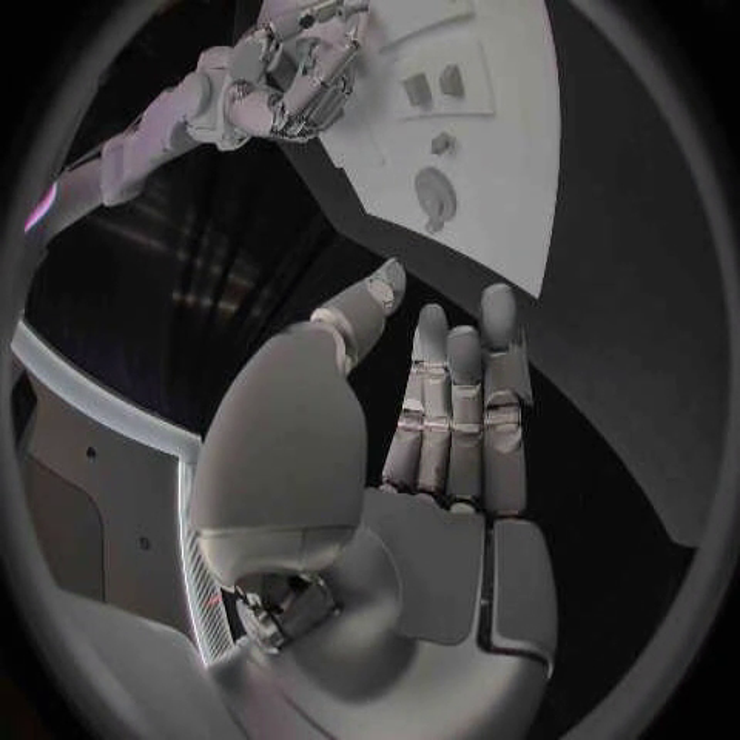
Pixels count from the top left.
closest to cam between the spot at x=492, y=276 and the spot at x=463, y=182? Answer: The spot at x=463, y=182.
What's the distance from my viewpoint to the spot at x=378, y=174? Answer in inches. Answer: 11.1 inches.
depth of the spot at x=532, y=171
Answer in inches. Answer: 4.1 inches.
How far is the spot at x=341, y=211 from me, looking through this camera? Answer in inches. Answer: 22.9 inches.
